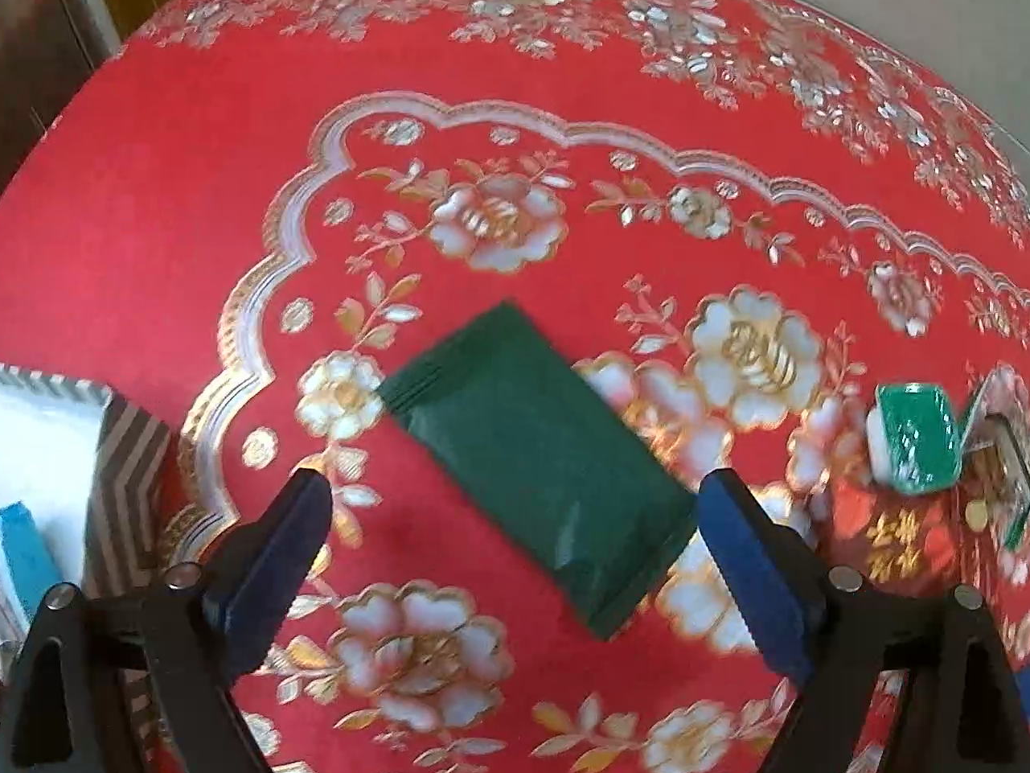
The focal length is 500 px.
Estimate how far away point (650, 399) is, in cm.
15.5
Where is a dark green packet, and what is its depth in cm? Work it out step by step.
Position in the image: (539, 451)
Edges: (490, 515), (608, 406)
Apparent size = sqrt((608 - 490)^2 + (515 - 406)^2) = 161 px
Real size ≈ 4.6 cm
Depth = focal length * real size / apparent size = 500 * 4.6 / 161 = 14.3 cm
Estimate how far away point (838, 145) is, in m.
0.233
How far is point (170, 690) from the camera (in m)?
0.042
